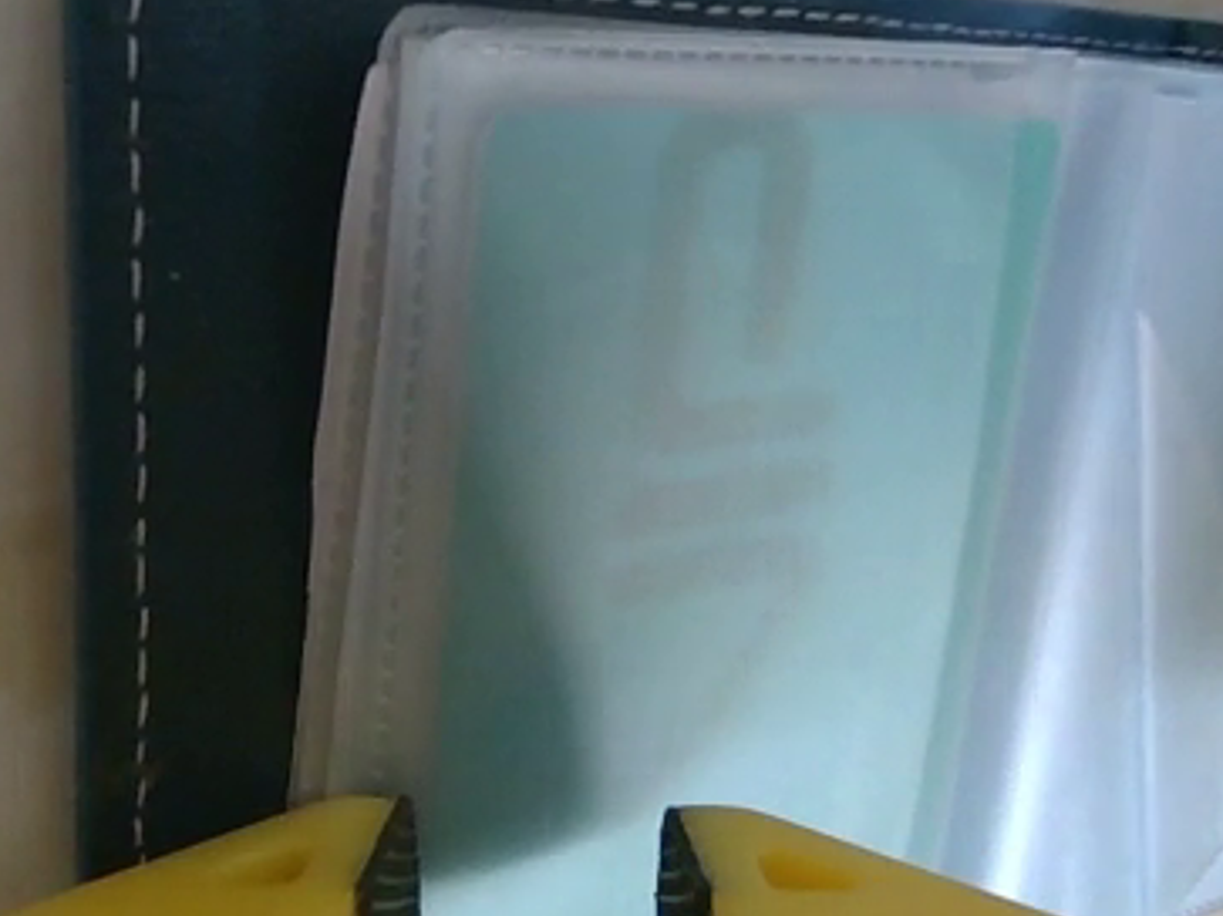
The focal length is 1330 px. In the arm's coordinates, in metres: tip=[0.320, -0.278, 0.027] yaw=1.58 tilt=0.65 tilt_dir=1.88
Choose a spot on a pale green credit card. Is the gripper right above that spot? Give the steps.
Pale green credit card: at (753, 476)
Where the gripper would land: (502, 834)
Offset right in the picture: about 0.022 m
Offset up in the picture: about 0.024 m
Picture right, in the arm's axes = (cos(yaw), sin(yaw)) = (cos(1.58), sin(1.58)) = (-0.009, 1.000)
Picture up, in the arm's axes = (-sin(yaw), cos(yaw)) = (-1.000, -0.009)
Move = offset right * picture right + offset up * picture up = 0.022 * (-0.009, 1.000) + 0.024 * (-1.000, -0.009) = (-0.024, 0.022) m
Target = tip + move = (0.320, -0.278) + (-0.024, 0.022) = (0.296, -0.256) m
Distance to move = sqrt((-0.024)^2 + 0.022^2) = 0.033 m
Lined up (within 0.02 m)? 0.033 >= 0.02, so no
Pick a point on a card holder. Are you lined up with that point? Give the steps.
Card holder: at (197, 409)
Where the gripper would land: (502, 834)
Offset right in the picture: about -0.020 m
Offset up in the picture: about 0.035 m
Picture right, in the arm's axes = (cos(yaw), sin(yaw)) = (cos(1.58), sin(1.58)) = (-0.009, 1.000)
Picture up, in the arm's axes = (-sin(yaw), cos(yaw)) = (-1.000, -0.009)
Move = offset right * picture right + offset up * picture up = -0.020 * (-0.009, 1.000) + 0.035 * (-1.000, -0.009) = (-0.035, -0.020) m
Target = tip + move = (0.320, -0.278) + (-0.035, -0.020) = (0.285, -0.298) m
Distance to move = sqrt((-0.035)^2 + (-0.020)^2) = 0.040 m
Lined up (within 0.02 m)? 0.040 >= 0.02, so no
